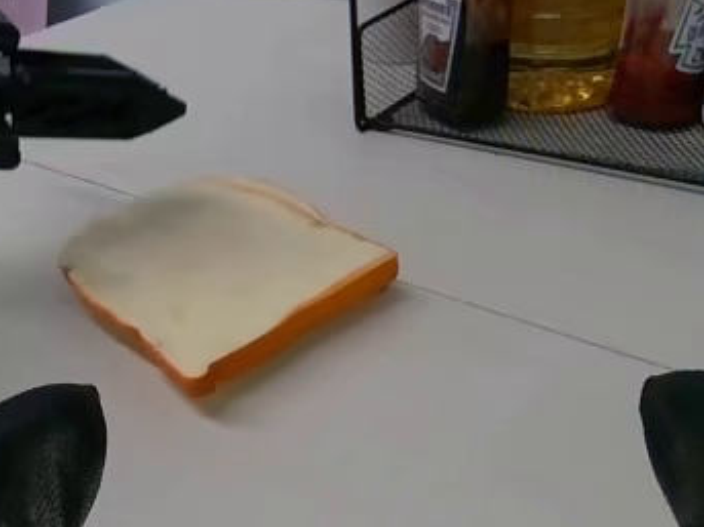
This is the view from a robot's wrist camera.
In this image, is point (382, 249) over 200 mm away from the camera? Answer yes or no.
Yes.
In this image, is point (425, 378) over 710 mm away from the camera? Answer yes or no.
No.
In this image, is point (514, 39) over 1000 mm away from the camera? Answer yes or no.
No.
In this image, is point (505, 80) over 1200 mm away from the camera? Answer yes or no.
No.
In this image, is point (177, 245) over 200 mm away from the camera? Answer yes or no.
Yes.
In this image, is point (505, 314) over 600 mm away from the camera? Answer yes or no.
No.
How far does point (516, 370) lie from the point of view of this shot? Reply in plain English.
The distance between the lens and point (516, 370) is 324 mm.
